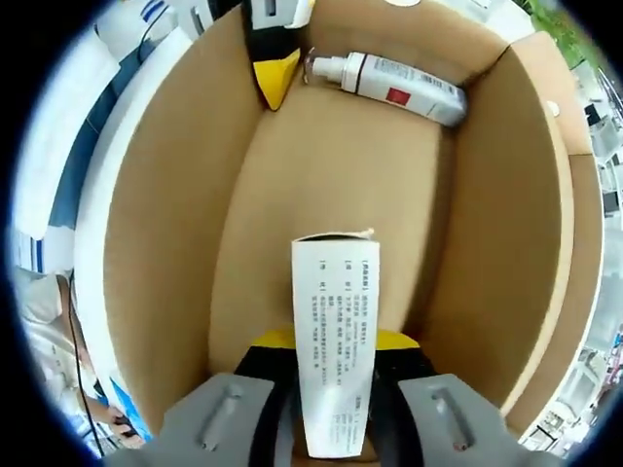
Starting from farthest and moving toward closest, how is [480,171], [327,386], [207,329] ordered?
[207,329] → [480,171] → [327,386]

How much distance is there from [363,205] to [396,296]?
6.3 cm

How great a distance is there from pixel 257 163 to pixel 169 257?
0.09m

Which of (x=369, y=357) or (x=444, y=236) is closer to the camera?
(x=369, y=357)

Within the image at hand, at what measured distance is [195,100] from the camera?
0.06 metres

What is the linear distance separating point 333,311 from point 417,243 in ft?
0.29

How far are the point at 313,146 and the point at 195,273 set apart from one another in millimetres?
112

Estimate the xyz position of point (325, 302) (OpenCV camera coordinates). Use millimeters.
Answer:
(0, 20, 63)

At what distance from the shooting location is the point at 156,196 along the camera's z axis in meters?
0.06

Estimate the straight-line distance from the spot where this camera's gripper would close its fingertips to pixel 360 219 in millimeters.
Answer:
69

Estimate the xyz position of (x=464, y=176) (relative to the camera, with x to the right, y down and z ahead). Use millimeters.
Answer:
(95, -42, 111)

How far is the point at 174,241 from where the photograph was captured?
0.262 feet

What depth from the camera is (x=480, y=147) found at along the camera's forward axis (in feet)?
0.30

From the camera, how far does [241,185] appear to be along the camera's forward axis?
130 millimetres

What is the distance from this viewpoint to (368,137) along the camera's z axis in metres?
0.13

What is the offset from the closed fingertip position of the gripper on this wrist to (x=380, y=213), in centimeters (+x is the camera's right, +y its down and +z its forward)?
(2.4, -7.2, 0.1)

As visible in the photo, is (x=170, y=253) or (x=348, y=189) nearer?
(x=170, y=253)

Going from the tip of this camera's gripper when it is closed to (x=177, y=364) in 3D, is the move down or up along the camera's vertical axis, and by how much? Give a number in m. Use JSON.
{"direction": "down", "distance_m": 0.021}

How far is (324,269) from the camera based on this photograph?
0.212 feet

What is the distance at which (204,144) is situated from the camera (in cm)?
8.3

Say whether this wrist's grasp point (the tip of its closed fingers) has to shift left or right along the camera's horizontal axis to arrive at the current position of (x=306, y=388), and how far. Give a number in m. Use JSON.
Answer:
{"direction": "left", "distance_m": 0.018}

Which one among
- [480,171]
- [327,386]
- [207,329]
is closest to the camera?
[327,386]

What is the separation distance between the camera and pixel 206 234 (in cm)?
10.8

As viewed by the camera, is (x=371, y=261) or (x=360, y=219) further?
(x=360, y=219)

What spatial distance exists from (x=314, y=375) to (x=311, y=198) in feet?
0.33

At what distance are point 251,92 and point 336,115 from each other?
0.206 feet

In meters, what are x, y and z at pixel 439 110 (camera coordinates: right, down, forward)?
(0.086, -0.096, 0.114)
